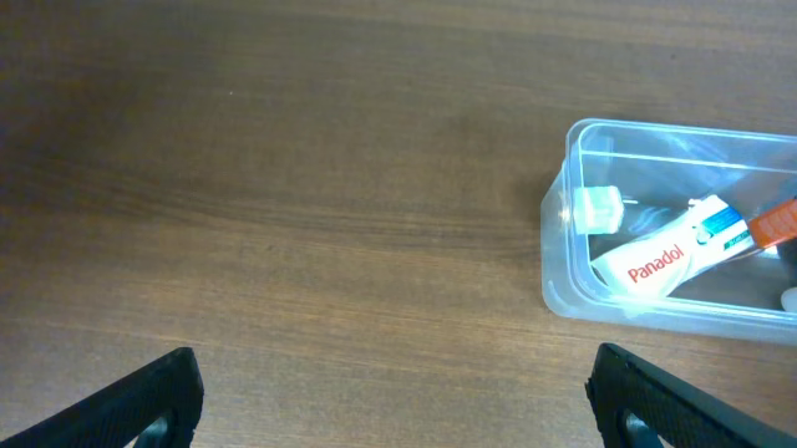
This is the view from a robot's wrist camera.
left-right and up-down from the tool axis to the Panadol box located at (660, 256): right by 203 mm and down by 88 mm
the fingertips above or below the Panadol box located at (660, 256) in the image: below
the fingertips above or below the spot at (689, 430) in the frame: above
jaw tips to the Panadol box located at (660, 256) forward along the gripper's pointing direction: 199 mm
